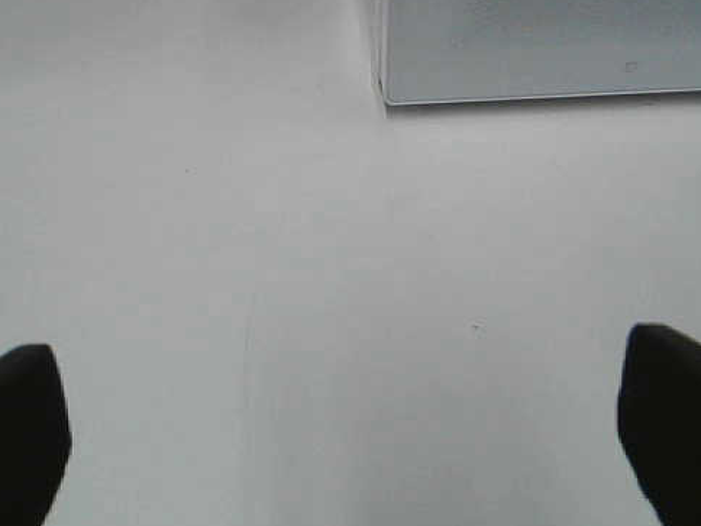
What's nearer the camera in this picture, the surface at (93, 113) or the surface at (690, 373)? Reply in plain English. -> Looks like the surface at (690, 373).
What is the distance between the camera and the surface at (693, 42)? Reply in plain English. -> The depth is 49.0 cm.
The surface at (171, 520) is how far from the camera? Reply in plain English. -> That's 35.8 cm.
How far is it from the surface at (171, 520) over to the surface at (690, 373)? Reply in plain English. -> Close to 31.0 cm.
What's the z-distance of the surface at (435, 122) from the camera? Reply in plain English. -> 53.3 cm.
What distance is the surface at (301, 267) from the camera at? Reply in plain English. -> The camera is 45.2 cm from the surface at (301, 267).
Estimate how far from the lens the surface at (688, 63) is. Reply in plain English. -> That's 50.3 cm.
